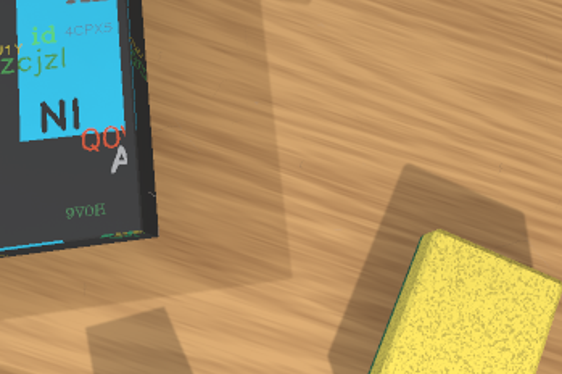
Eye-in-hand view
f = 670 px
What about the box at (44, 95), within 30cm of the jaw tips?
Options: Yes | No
Yes

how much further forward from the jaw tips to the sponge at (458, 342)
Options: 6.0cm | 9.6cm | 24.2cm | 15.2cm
15.2cm

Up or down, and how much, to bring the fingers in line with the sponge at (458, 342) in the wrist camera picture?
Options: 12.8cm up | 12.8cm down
12.8cm down

